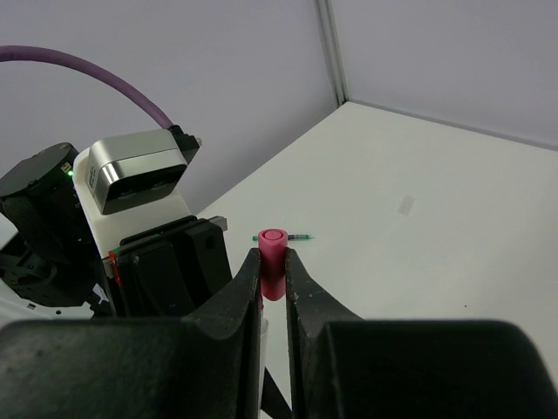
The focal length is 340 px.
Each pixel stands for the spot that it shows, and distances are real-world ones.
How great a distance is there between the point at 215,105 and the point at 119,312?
0.65m

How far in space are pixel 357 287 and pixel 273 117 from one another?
20.57 inches

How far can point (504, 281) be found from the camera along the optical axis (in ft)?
1.52

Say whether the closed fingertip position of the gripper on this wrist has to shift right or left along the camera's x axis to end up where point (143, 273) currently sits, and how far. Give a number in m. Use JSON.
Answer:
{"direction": "left", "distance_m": 0.067}

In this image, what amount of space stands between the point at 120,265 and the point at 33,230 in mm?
96

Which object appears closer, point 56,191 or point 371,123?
point 56,191

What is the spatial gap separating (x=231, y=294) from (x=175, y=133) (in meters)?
0.13

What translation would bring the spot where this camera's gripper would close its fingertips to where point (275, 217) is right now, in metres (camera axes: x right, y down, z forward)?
(-0.001, -0.006, 0.544)

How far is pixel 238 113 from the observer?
813mm

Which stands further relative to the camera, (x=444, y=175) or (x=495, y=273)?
(x=444, y=175)

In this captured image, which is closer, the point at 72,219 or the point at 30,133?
the point at 72,219

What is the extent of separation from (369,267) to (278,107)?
1.666 feet

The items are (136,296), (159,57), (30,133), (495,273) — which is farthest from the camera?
(159,57)

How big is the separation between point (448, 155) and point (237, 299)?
0.69 metres

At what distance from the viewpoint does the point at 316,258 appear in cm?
58.8

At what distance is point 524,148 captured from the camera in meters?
0.62

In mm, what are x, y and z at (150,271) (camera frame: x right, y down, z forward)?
(-66, 31, 176)

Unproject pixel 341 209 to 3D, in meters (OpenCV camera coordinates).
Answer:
(0.122, -0.003, 0.655)

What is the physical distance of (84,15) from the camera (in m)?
0.56

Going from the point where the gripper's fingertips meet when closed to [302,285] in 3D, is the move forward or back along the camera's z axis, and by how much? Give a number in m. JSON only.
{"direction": "back", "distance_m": 0.048}

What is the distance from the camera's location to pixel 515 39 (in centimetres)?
56.9

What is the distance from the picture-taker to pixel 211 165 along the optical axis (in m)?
0.82

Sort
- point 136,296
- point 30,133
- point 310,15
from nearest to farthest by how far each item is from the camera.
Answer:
point 136,296
point 30,133
point 310,15

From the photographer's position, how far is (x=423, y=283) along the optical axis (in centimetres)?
49.6

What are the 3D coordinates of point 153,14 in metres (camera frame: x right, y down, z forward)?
(-0.227, -0.360, 0.621)

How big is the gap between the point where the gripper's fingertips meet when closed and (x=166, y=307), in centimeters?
7.1

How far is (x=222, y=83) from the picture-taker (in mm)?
758
